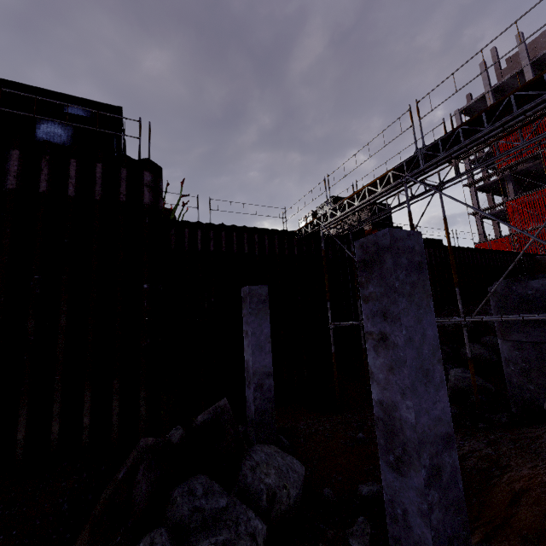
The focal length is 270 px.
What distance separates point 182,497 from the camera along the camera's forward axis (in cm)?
361

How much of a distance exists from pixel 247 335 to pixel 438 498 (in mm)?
5471

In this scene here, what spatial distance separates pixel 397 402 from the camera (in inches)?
124

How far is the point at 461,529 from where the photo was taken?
116 inches

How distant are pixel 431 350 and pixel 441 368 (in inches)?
10.4

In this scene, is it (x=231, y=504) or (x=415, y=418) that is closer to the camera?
(x=415, y=418)

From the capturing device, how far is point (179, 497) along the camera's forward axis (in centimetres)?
361

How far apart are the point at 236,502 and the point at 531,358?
7567mm

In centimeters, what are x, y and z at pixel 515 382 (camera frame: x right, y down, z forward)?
(643, 291, 723)

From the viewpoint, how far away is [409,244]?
3.44 meters

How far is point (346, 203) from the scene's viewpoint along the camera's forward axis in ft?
32.3

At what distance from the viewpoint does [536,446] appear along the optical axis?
4875mm

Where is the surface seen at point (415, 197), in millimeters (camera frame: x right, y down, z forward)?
(4662, -2478, 8961)

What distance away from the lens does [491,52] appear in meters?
38.7

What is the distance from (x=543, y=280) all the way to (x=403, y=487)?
647 centimetres

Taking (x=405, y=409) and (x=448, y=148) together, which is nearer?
(x=405, y=409)

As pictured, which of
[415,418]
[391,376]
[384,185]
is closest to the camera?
[415,418]

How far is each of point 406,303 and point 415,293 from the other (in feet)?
0.71

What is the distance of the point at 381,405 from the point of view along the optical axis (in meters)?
3.37

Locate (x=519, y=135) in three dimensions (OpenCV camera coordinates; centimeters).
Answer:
(586, -327, 648)

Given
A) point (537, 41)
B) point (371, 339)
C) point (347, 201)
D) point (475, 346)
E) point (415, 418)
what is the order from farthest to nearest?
point (537, 41) → point (475, 346) → point (347, 201) → point (371, 339) → point (415, 418)

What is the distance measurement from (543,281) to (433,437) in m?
6.06

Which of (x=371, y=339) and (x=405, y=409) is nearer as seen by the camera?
(x=405, y=409)
